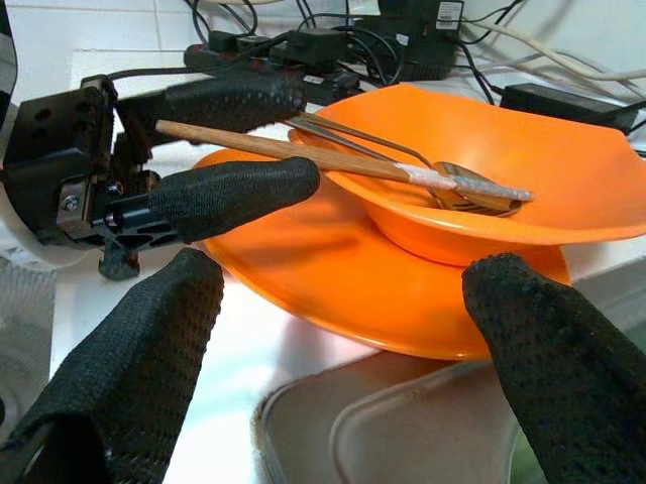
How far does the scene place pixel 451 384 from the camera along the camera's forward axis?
16.4 centimetres

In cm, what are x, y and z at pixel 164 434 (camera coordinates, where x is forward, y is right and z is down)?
(6.7, -2.7, 3.3)

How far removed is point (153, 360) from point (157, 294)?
0.52 inches

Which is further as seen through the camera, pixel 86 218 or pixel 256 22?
pixel 256 22

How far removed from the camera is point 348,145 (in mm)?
214

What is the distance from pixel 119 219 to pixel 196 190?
0.095 ft

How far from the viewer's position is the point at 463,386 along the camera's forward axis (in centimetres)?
16.4

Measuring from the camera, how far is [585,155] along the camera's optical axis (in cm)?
24.8

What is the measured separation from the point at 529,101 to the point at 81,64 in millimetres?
604

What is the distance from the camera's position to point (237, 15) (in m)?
0.64

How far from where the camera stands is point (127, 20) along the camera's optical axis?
24.12 inches

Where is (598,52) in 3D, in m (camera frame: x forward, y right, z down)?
(0.465, 0.321, -0.218)

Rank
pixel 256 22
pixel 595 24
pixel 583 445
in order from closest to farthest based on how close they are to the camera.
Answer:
pixel 583 445
pixel 595 24
pixel 256 22

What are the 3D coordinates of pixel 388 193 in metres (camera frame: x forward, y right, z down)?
(0.230, 0.037, -0.026)

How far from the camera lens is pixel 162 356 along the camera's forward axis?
67mm

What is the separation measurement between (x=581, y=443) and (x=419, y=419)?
0.10 meters

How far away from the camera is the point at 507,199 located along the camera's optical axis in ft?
0.80

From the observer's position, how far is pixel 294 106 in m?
0.18

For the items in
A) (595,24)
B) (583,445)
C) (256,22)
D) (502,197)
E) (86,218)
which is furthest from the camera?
(256,22)

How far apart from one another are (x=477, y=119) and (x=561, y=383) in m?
0.26

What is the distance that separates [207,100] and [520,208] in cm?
19.6

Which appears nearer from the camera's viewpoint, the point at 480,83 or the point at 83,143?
the point at 83,143

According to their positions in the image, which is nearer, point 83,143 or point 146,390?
point 146,390
